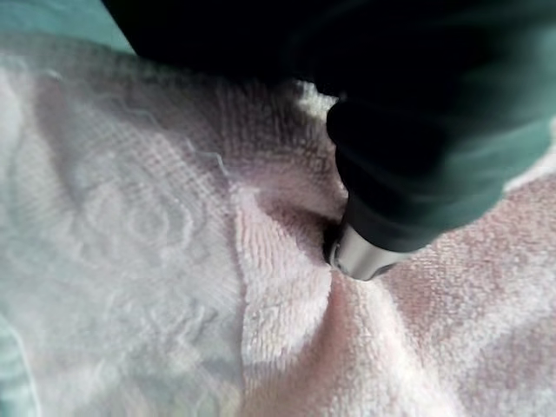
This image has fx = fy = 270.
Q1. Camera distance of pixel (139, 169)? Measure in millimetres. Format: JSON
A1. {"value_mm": 111}

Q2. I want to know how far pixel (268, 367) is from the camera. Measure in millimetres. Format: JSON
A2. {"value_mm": 114}

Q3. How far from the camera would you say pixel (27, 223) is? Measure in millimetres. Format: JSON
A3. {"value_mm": 117}

